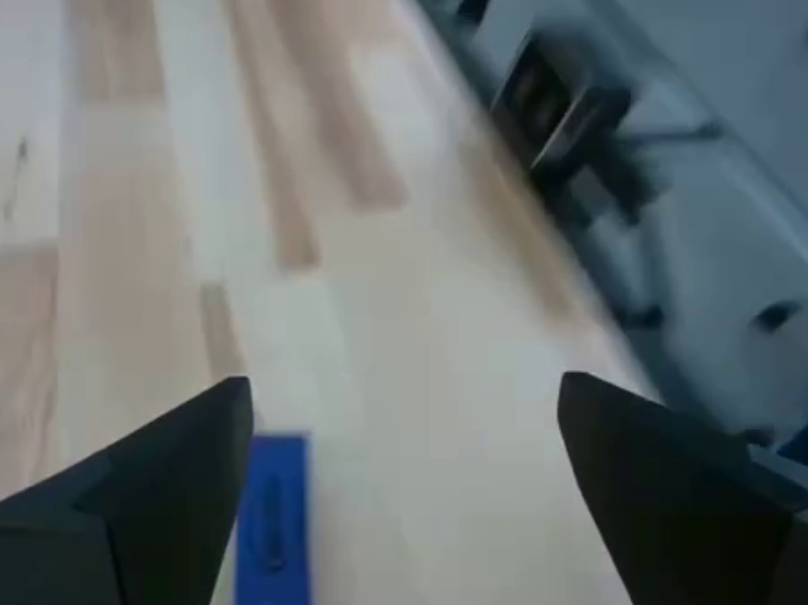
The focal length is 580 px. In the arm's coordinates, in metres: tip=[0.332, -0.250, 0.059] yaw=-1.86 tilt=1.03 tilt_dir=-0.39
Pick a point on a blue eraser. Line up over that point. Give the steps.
Blue eraser: at (275, 587)
Where the gripper would land: (348, 510)
Gap right in the image ≈ -0.019 m
Gap up in the image ≈ -0.021 m
Image right, in the arm's axes = (cos(yaw), sin(yaw)) = (cos(-1.86), sin(-1.86)) = (-0.285, -0.958)
Image up, in the arm's axes = (-sin(yaw), cos(yaw)) = (0.958, -0.285)
Move = gap right · image right + gap up · image up = -0.019 · (-0.285, -0.958) + (-0.021) · (0.958, -0.285) = (-0.015, 0.024) m
Target = tip + move = (0.332, -0.250) + (-0.015, 0.024) = (0.317, -0.226) m
Length of the move = √((-0.015)² + 0.024²) = 0.028 m
Lined up already (within 0.02 m)? 0.028 ≥ 0.02, so no
